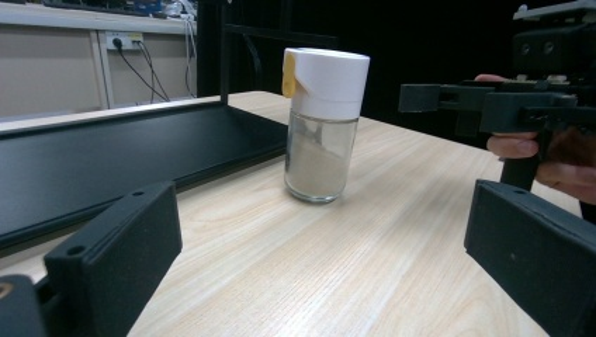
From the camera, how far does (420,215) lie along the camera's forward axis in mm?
274

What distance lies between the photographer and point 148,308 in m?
0.168

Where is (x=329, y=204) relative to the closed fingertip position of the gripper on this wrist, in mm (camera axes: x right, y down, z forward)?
(19, 25, 167)

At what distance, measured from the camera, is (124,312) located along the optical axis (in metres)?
0.065

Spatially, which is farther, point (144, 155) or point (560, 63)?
point (144, 155)

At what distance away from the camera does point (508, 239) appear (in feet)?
0.272

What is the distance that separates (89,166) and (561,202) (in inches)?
18.96

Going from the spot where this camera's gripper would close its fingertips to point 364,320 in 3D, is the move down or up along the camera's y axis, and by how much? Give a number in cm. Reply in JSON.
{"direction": "down", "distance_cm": 7.7}

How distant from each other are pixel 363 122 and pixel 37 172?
0.443 metres

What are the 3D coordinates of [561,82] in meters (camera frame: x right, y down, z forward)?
(0.188, -0.062, 0.216)

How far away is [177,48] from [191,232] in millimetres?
1726

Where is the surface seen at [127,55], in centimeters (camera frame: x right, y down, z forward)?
(-84.6, -56.3, 150.1)

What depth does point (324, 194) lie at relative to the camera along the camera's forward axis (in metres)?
0.266

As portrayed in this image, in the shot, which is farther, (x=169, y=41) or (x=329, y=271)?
(x=169, y=41)

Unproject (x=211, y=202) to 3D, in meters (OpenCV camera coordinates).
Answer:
(-0.075, 0.030, 0.266)

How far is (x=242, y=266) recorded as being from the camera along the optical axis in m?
0.202

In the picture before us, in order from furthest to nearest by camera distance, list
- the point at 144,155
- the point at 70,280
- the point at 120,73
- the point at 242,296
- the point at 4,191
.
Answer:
the point at 120,73
the point at 144,155
the point at 4,191
the point at 242,296
the point at 70,280

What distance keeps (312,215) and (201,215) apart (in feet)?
0.302

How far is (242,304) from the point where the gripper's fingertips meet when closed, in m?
0.101

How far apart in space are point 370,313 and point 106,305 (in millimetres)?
148

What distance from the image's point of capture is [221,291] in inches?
7.15

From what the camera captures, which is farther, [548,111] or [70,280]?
[548,111]

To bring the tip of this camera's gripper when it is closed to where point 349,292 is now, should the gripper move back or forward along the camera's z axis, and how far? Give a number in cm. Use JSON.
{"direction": "forward", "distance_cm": 7.2}

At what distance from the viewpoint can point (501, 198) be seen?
0.084m

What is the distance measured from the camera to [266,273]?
0.647ft

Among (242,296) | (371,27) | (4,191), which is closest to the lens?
(242,296)

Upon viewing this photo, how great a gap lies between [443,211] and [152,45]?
171.1 cm
